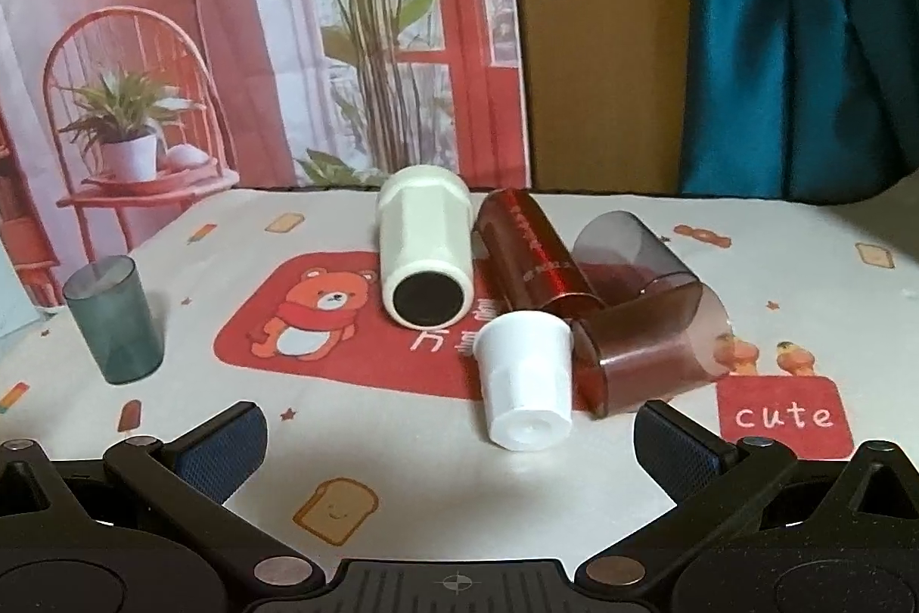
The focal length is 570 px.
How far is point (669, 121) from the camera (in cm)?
61.2
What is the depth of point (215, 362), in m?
0.43
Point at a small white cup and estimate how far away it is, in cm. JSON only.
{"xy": [521, 350], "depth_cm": 32.5}
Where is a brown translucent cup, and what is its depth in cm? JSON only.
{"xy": [659, 329], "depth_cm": 32.3}
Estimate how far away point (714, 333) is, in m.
0.32
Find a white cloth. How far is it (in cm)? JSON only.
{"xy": [424, 490], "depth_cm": 31.3}
